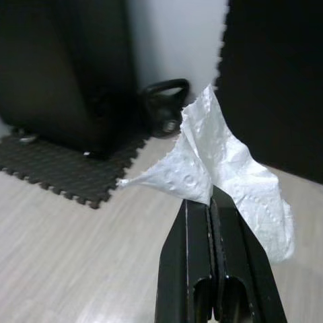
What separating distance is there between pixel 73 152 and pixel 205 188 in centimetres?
99.3

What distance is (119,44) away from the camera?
0.88m

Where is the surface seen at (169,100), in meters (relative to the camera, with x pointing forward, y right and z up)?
(1.030, 0.034, 0.231)

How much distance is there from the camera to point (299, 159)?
86.3 cm

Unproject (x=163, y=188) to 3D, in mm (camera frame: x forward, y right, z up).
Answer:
(95, 1, -9)

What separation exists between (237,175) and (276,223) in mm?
30

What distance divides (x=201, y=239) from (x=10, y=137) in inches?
46.53

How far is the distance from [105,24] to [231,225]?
34.79 inches

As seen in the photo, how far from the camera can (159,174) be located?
0.303 feet

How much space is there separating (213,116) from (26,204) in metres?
0.97

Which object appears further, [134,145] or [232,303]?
[134,145]

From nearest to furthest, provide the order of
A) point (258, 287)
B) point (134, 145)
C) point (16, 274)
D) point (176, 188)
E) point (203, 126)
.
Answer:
point (258, 287)
point (176, 188)
point (203, 126)
point (16, 274)
point (134, 145)

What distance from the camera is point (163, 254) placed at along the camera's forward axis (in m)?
0.08

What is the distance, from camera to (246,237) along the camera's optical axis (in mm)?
75

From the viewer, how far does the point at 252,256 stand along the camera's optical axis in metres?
0.07

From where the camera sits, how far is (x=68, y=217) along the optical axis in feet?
3.02

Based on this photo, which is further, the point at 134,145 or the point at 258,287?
the point at 134,145

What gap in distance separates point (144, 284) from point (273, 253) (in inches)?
28.17

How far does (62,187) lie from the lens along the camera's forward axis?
931 mm

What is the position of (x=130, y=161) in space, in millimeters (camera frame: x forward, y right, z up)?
(995, -109, 1)

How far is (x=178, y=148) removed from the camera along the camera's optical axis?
0.329ft

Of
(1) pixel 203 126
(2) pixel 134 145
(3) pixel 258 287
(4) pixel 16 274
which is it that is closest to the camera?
(3) pixel 258 287
